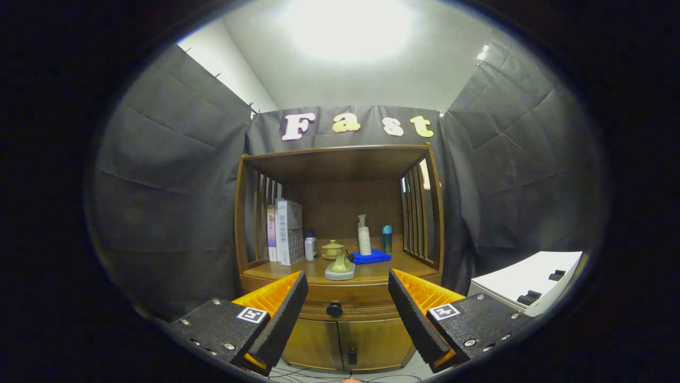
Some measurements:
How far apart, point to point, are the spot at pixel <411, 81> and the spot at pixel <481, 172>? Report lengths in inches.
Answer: 72 inches.
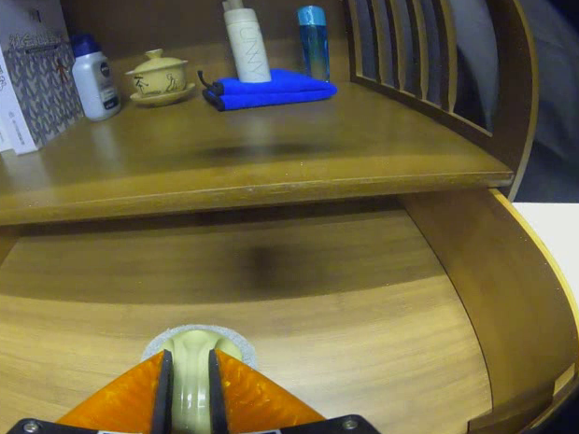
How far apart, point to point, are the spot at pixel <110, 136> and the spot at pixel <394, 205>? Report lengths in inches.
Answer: 12 inches.
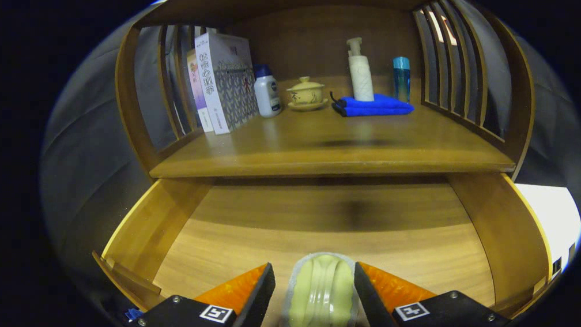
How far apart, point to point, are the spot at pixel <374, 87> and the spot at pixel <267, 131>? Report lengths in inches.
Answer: 12 inches.
